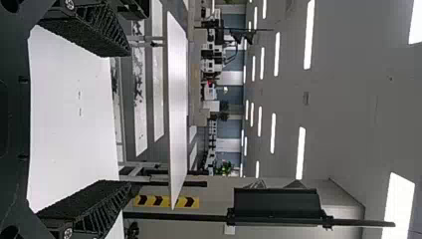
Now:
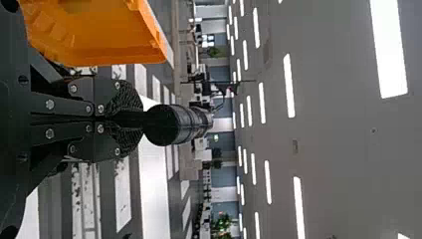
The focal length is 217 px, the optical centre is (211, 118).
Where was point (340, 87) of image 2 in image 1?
[365, 34]
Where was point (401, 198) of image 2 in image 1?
[401, 142]
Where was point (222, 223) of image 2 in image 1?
[224, 169]
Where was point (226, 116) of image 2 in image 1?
[236, 69]
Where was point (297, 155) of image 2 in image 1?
[306, 107]
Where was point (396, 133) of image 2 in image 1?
[413, 81]
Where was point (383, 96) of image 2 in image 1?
[411, 41]
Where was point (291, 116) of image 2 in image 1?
[306, 67]
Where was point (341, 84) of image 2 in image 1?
[367, 31]
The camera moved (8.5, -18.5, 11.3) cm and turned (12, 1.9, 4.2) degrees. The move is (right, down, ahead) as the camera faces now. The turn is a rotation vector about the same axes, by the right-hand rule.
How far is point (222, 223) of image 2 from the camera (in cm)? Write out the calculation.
Same point in image 1: (224, 169)
Lens distortion: small
Corrected for the turn = (224, 169) rotated by (-12, -1.9, -4.2) degrees = (223, 219)
Parallax in y = 219 - 223 = -4 px, too small to triangulate
Depth by eye ≈ 1066.3 cm
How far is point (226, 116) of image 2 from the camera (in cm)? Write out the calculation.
Same point in image 1: (236, 69)
Lens distortion: small
Corrected for the turn = (236, 69) rotated by (-12, -1.9, -4.2) degrees = (226, 114)
Parallax in y = 114 - 116 = -2 px, too small to triangulate
Depth by eye ≈ 1357.8 cm
